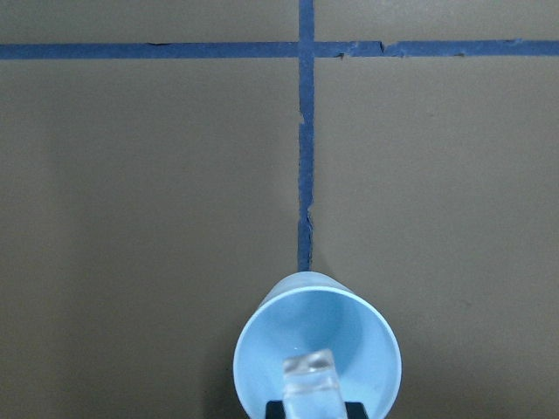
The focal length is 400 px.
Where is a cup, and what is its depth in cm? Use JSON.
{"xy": [309, 313], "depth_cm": 26.3}
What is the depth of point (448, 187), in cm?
26.2
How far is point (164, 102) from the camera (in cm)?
26.2
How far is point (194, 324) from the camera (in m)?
0.270
